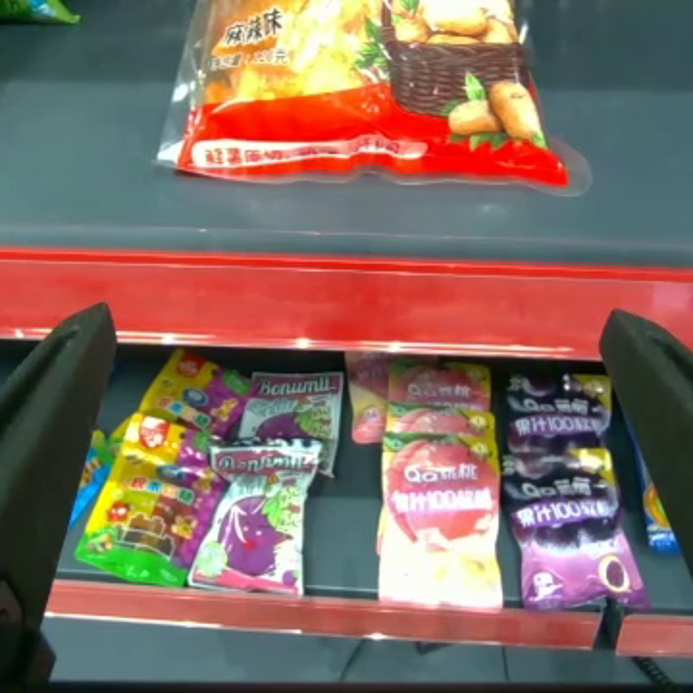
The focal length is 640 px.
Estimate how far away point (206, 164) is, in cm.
29.3
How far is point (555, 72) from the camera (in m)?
0.364
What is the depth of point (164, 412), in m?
0.680
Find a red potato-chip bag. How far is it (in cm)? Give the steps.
Pixel: (335, 87)
Edge pixels: (178, 83), (536, 96)
Size in the image = √((536 - 178)² + (96 - 83)²) = 358 px
True size ≈ 16.4 cm
Distance from the camera = focal length · true size / size in the image = 640 · 16.4 / 358 = 29.3 cm
